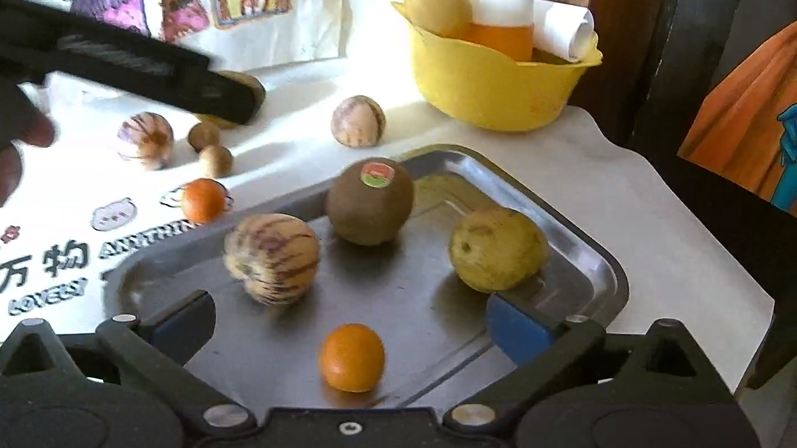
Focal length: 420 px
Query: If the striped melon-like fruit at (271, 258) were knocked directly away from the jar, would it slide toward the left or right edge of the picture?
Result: left
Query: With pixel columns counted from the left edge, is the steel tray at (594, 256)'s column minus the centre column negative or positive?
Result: positive
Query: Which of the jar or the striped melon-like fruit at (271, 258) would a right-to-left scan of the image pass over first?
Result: the jar
